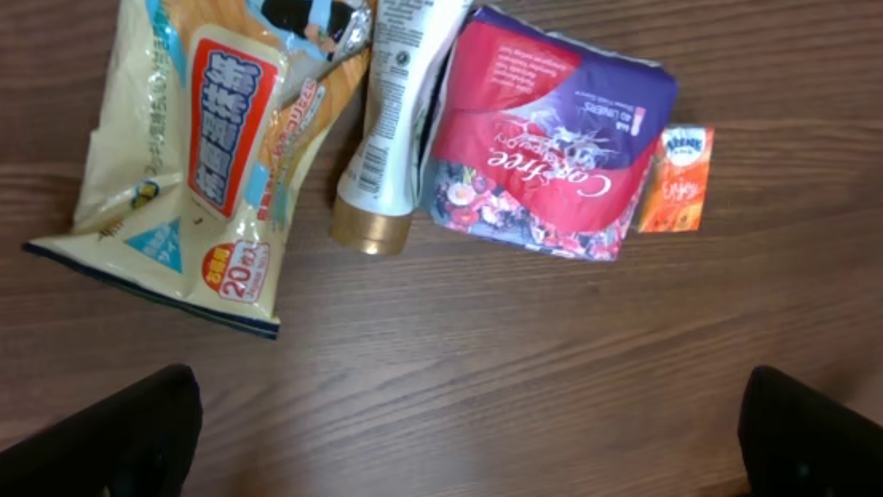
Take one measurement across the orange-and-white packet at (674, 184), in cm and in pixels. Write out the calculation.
True size: about 7.1 cm
Edge pixels: (666, 230), (686, 127)
Size in the image = sqrt((686 - 666)^2 + (230 - 127)^2) = 105 px
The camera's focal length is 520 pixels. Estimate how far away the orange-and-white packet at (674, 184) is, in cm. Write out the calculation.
Depth = focal length * true size / size in the image = 520 * 7.1 / 105 = 35.2 cm
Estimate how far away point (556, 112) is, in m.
0.286
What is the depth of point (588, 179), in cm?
30.4
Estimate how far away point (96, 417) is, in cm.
7.2
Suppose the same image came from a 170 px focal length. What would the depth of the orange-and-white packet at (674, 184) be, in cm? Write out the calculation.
Depth = focal length * true size / size in the image = 170 * 7.1 / 105 = 11.5 cm
